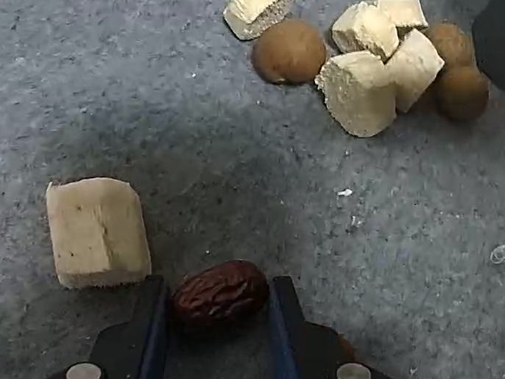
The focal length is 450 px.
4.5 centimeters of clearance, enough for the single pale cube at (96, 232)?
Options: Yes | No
Yes
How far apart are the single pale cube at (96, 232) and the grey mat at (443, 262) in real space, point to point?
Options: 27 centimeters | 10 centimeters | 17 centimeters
10 centimeters
